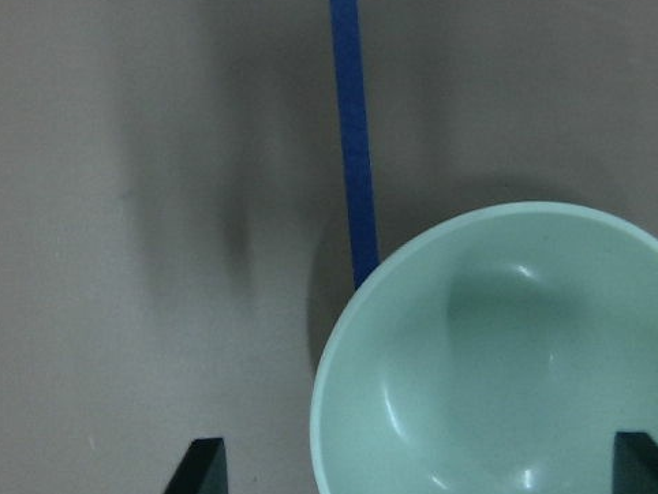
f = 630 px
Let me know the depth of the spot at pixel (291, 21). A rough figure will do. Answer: 9 in.
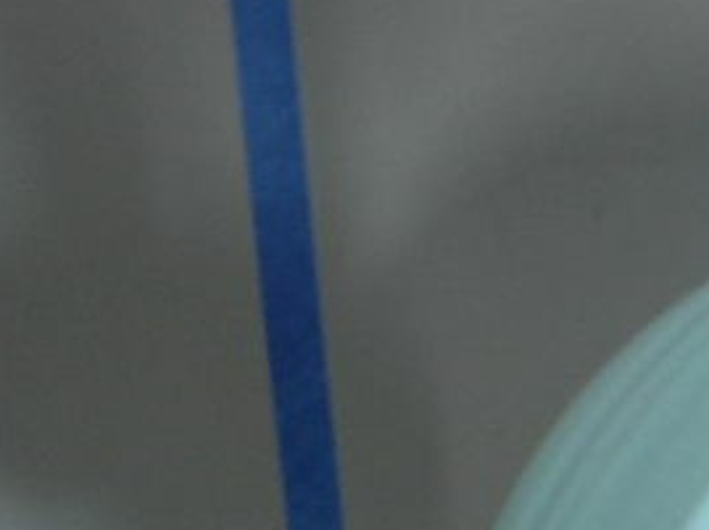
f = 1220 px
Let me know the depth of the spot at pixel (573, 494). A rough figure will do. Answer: 5 in.
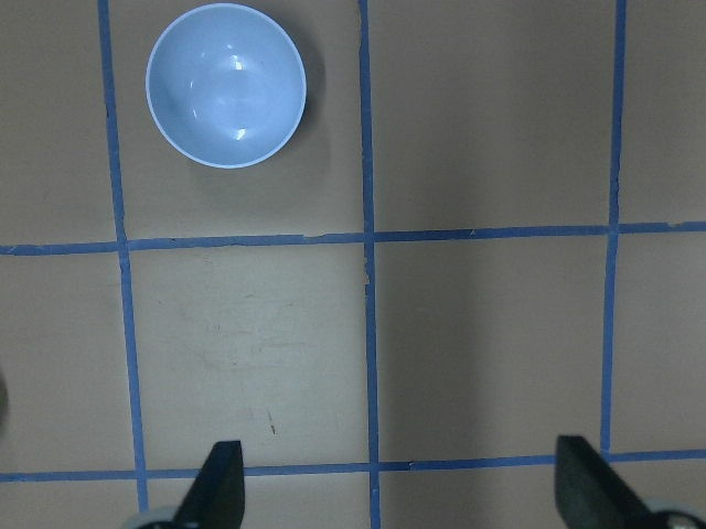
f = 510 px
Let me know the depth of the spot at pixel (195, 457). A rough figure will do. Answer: 21 in.
